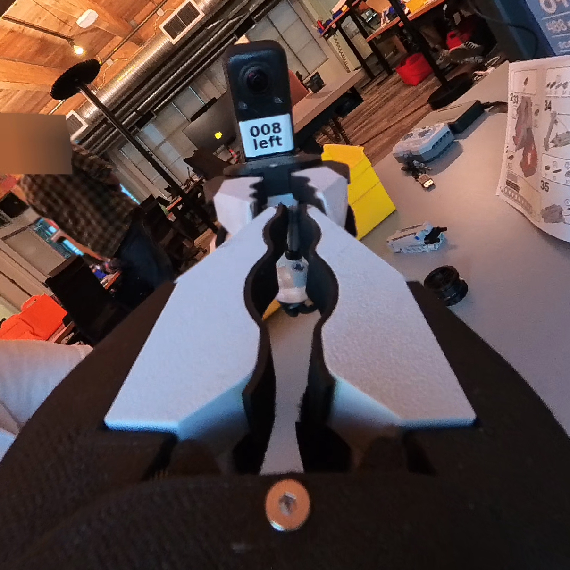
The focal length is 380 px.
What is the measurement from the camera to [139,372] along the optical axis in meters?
0.08

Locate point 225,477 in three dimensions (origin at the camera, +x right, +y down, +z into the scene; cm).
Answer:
(-0.8, 2.6, 5.7)

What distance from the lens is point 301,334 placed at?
1.514 ft

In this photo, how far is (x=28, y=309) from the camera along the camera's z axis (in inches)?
114.56

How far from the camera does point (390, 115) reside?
12.218ft

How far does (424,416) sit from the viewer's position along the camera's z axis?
68mm

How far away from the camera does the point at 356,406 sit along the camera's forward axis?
70mm

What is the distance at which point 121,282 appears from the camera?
3.49 metres

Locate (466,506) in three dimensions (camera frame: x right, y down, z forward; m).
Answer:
(0.024, 0.028, 0.053)

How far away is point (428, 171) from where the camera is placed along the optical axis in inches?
21.19

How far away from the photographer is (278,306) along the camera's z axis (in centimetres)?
55.6
